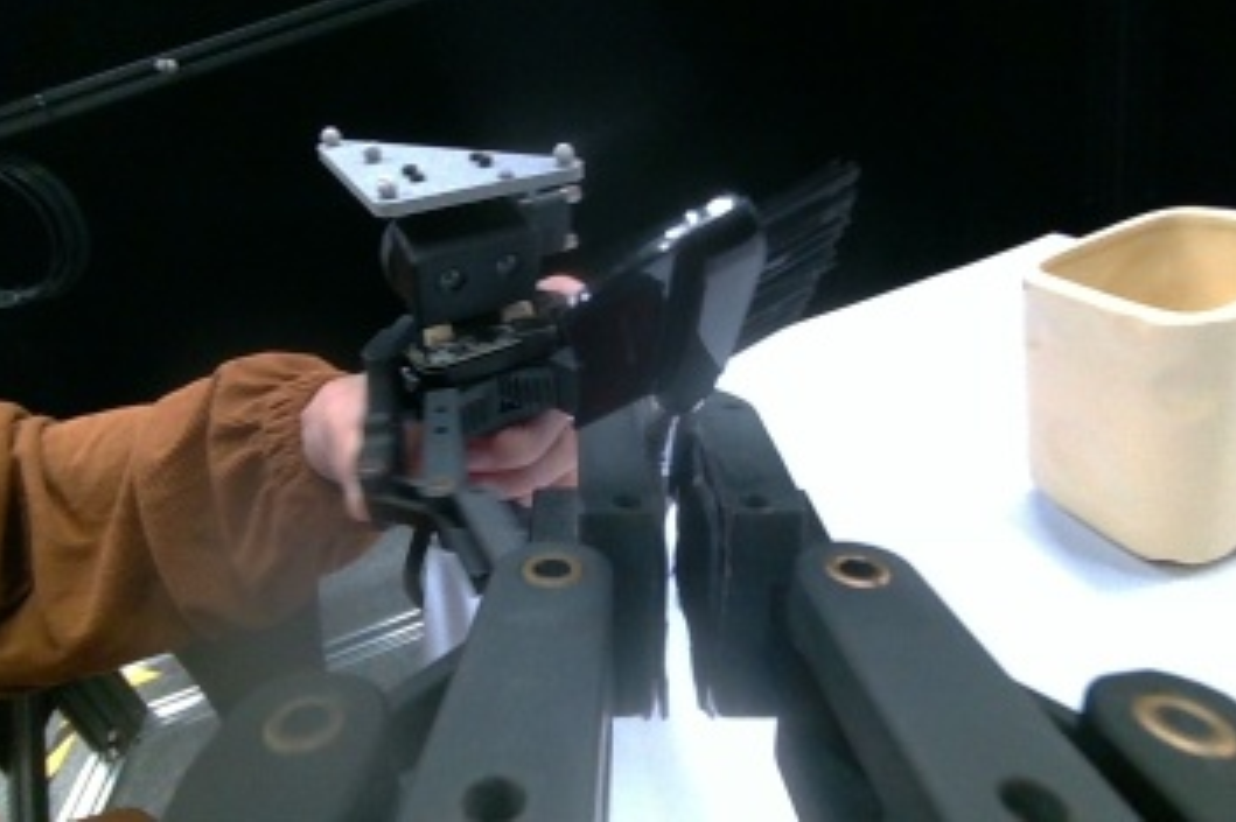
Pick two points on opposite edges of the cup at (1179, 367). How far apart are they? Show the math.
Actual size ~ 13.8 cm
Opposite edges: (1179, 211), (1179, 561)
Size in the image = 561 - 211 = 350 px
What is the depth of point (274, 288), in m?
0.918
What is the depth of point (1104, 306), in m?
0.261
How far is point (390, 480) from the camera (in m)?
0.203
